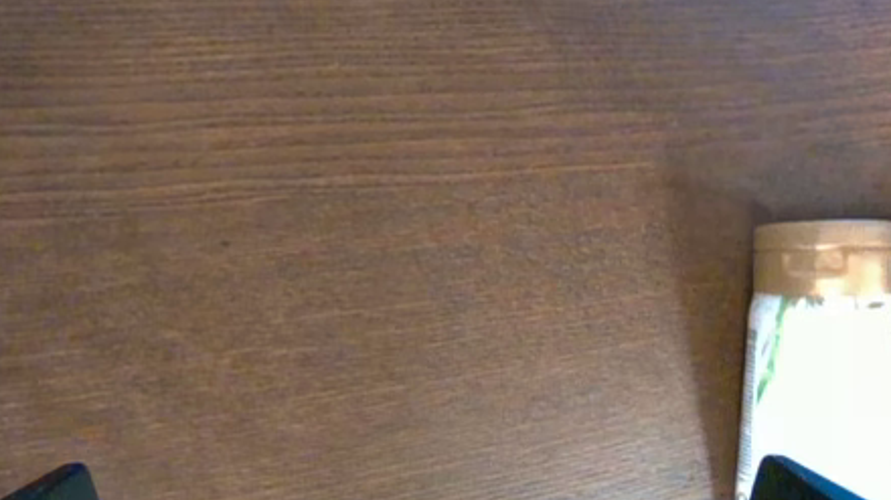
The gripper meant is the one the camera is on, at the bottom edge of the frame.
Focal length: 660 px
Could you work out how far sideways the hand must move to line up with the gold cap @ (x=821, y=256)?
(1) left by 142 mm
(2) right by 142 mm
2
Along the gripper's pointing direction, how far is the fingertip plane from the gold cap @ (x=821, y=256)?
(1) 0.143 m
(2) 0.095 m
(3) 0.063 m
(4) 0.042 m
1
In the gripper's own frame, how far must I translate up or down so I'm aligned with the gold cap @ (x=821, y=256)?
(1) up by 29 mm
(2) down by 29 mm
2
